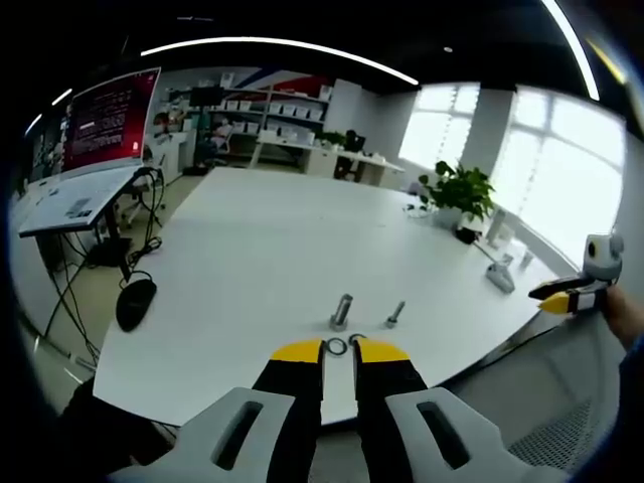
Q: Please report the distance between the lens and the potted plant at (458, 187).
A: 90.1 centimetres
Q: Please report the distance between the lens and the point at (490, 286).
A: 60.4 centimetres
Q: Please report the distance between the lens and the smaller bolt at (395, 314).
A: 36.0 centimetres
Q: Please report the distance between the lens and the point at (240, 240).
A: 49.4 centimetres
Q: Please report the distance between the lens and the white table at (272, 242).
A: 52.7 centimetres
